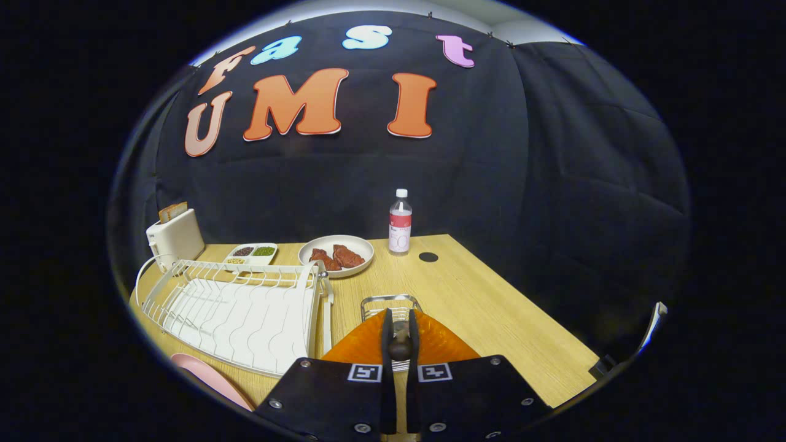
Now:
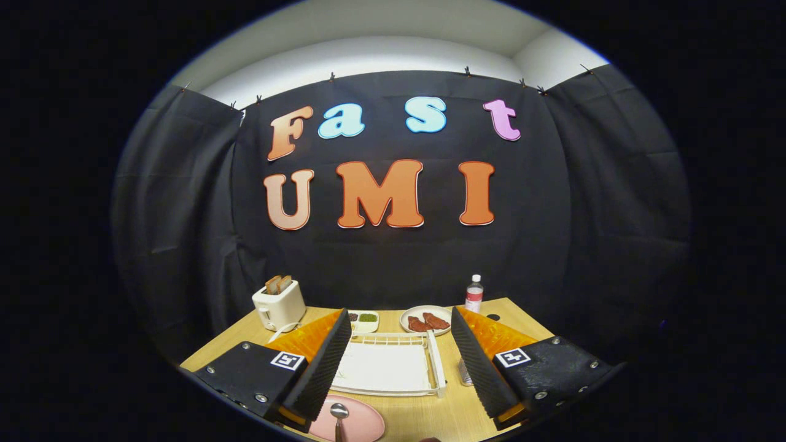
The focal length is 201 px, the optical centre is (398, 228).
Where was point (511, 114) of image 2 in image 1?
[467, 48]
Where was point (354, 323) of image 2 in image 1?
[244, 257]
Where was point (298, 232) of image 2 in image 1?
[206, 156]
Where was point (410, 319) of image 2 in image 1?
[314, 252]
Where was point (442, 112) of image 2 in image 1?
[386, 35]
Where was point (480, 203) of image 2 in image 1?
[415, 114]
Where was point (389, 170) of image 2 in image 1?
[309, 79]
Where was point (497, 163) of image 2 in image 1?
[441, 80]
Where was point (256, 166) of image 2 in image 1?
[187, 104]
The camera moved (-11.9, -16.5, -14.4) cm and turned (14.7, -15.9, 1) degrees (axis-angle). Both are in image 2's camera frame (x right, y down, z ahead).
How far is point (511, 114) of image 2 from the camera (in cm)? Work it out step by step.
In image 1: (467, 48)
Lens distortion: too large to triangulate
Estimated depth ≈ 72.2 cm
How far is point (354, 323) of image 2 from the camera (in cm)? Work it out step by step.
In image 1: (244, 257)
Lens distortion: too large to triangulate
Estimated depth ≈ 61.5 cm
